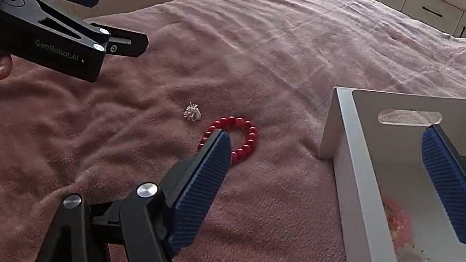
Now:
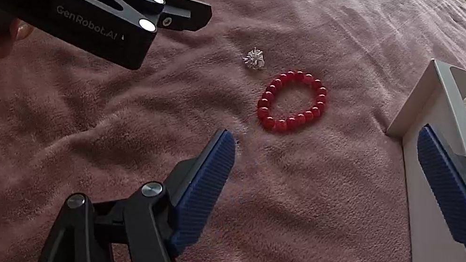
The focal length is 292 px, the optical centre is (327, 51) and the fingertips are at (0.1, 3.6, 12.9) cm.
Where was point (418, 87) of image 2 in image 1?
[330, 115]
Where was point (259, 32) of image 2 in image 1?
[195, 88]
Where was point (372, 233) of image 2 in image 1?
[303, 243]
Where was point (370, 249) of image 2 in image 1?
[303, 256]
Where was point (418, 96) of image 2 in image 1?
[333, 122]
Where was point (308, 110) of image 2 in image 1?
[240, 148]
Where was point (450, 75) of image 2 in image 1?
[350, 100]
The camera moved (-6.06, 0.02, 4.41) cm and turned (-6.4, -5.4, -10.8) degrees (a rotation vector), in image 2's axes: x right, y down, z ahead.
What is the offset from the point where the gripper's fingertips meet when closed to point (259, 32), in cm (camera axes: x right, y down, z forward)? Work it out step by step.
Match in image 1: (195, 88)
Lens distortion: too large to triangulate
Depth ≈ 29.6 cm
Right of the camera = (x - centre x) * depth / focal length = (259 - 327) * 29.6 / 292 = -6.9 cm
Down from the camera = (y - centre y) * depth / focal length = (32 - 51) * 29.6 / 292 = -1.9 cm
From the fingertips = (right, down, depth) - fingertips = (-6.9, -1.9, 29.6) - (0.1, 3.6, 12.9) = (-7.0, -5.5, 16.7) cm
Between the fingers? no
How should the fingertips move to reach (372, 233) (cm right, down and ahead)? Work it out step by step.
Match in image 1: (303, 243)
Lens distortion: too large to triangulate
Depth ≈ 18.1 cm
Right of the camera ≈ 3.3 cm
Down from the camera ≈ 13.3 cm
From the fingertips = (right, down, depth) - fingertips = (3.3, 13.3, 18.1) - (0.1, 3.6, 12.9) = (3.2, 9.7, 5.2) cm
Between the fingers? no
